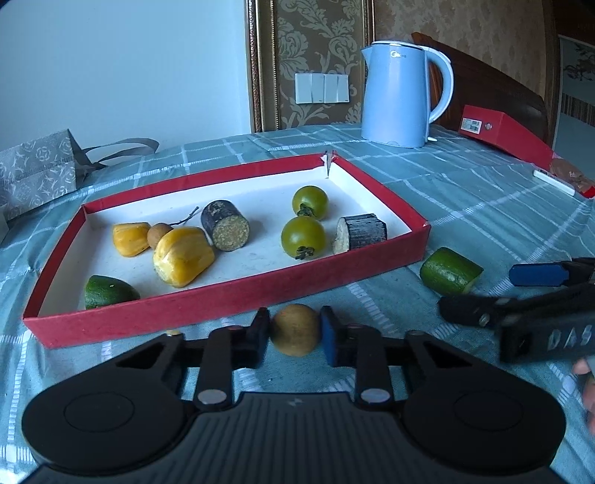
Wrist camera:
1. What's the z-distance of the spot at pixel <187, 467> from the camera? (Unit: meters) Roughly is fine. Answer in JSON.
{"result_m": 0.04}
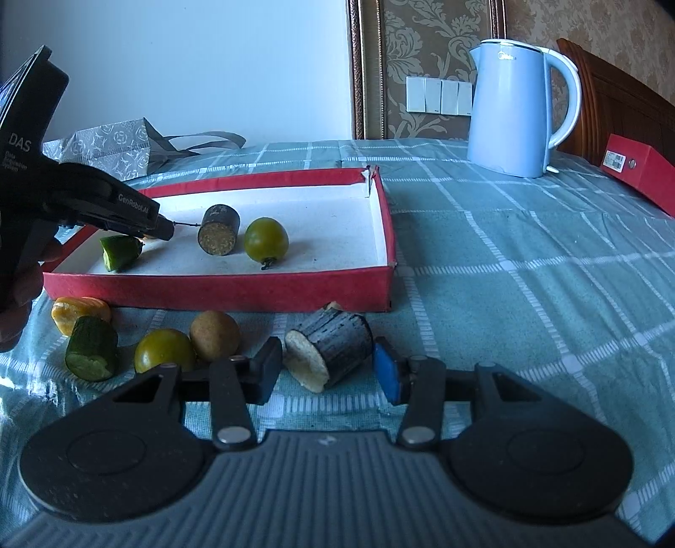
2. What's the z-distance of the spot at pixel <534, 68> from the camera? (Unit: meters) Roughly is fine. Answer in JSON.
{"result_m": 0.34}
